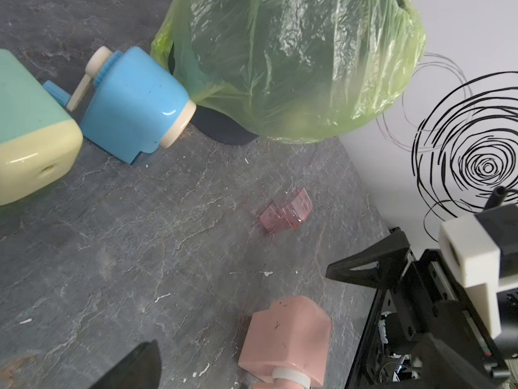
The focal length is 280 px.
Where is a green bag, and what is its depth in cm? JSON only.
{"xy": [292, 29], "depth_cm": 20.0}
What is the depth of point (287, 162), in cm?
47.6
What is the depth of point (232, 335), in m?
0.289
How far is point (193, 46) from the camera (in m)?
0.221
